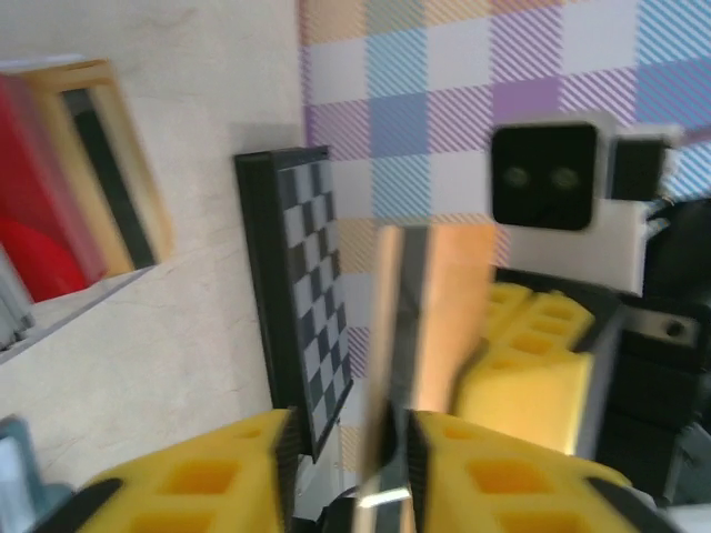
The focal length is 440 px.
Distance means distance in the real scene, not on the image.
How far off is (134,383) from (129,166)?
0.542ft

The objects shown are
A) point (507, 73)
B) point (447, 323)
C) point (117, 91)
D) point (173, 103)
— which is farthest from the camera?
point (507, 73)

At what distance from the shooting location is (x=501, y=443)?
0.237 ft

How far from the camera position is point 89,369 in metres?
0.263

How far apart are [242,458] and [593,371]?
3.84 inches

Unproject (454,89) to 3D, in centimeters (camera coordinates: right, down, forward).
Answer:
(14.9, -25.2, 61.2)

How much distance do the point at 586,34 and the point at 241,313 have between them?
55.4 centimetres

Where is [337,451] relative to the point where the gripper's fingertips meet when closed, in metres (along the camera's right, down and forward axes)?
(-0.021, 0.275, 0.642)

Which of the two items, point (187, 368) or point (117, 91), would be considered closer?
point (117, 91)

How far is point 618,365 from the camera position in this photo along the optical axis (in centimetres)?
16.1

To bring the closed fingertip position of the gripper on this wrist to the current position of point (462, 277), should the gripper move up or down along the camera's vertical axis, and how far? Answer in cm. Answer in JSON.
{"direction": "up", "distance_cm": 3.3}

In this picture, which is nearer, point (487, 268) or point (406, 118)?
point (487, 268)

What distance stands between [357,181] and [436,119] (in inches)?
5.73

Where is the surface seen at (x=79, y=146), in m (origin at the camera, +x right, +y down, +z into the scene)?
(-0.115, -0.052, 0.184)

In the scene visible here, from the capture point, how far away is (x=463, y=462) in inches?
2.64

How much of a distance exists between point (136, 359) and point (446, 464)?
0.937ft

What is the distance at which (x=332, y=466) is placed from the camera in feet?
2.348

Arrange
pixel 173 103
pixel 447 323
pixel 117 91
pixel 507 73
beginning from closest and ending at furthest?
pixel 447 323 < pixel 117 91 < pixel 173 103 < pixel 507 73

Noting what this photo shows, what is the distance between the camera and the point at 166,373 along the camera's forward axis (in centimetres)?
32.8

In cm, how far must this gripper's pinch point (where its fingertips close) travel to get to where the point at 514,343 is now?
6.0

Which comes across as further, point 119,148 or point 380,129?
point 380,129

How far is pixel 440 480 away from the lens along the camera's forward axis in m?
0.062

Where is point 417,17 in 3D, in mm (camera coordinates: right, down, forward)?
(96, -354, 610)

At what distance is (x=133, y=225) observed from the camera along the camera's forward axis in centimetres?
20.7

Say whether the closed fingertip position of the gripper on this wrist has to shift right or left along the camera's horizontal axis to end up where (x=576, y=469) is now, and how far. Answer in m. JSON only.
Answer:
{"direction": "right", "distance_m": 0.033}

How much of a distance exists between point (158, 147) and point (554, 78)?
0.514 meters

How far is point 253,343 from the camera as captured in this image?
458 millimetres
